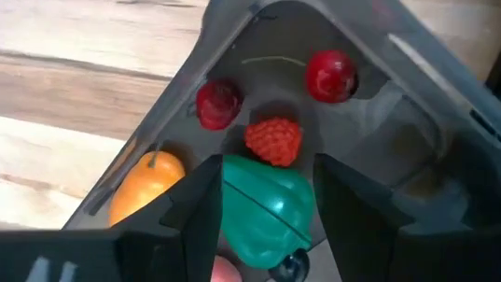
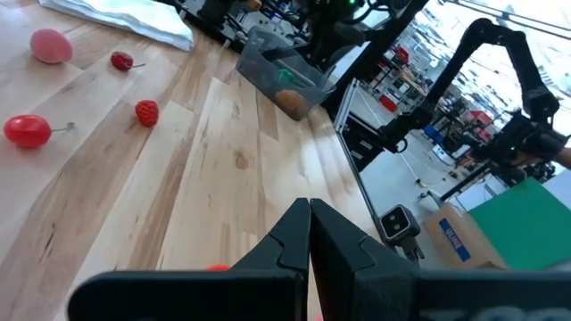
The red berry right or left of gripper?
Left.
